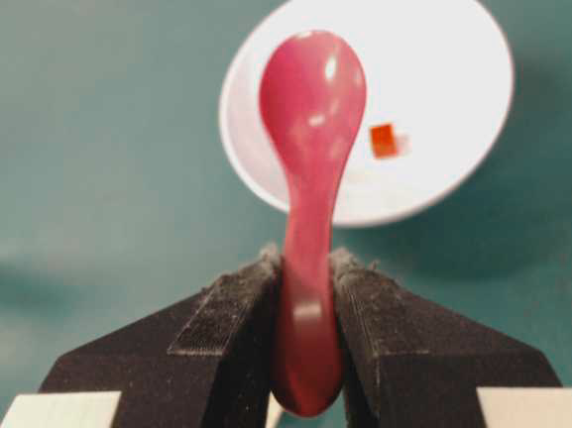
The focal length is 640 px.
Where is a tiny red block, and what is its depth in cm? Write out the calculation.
Location: (384, 140)
Opposite edges: (379, 125), (387, 157)
Size in pixels = √((387 − 379)² + (157 − 125)²) = 33 px
Actual size ≈ 2.0 cm
Depth = focal length × actual size ÷ size in pixels = 640 × 2.0 ÷ 33 = 38.8 cm
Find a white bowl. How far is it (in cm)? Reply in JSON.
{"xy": [446, 59], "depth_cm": 36.6}
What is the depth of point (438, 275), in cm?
36.1
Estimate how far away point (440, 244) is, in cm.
36.8
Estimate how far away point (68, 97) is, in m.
0.48
